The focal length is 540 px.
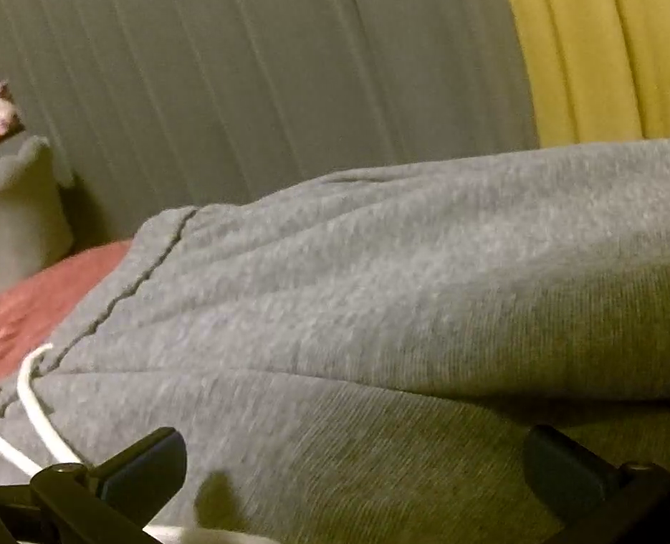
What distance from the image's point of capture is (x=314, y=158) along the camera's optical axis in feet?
3.85

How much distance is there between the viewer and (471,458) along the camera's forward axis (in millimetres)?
133

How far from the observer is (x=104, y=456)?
0.18m

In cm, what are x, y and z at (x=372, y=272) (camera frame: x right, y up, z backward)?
(1.7, 0.0, -24.2)

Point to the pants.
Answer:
[420,290]

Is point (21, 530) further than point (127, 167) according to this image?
No

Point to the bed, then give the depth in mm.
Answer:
[13,312], 449 mm

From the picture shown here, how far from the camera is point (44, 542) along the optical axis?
7.9cm

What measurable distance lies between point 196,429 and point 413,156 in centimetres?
98.1

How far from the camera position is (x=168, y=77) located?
123.2 centimetres

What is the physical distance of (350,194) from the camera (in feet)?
1.10

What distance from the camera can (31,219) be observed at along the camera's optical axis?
4.382 ft

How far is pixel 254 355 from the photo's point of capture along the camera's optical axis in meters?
0.19

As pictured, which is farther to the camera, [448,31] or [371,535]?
[448,31]

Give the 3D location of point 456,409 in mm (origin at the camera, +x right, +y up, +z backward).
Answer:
(34, -38, -143)

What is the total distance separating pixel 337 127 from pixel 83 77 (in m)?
0.80

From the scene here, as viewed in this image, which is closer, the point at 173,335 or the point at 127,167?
the point at 173,335

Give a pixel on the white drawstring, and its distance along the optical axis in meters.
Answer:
[40, 426], 0.196 meters

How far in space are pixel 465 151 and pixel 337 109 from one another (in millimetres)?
279

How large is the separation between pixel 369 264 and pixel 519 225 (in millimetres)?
74
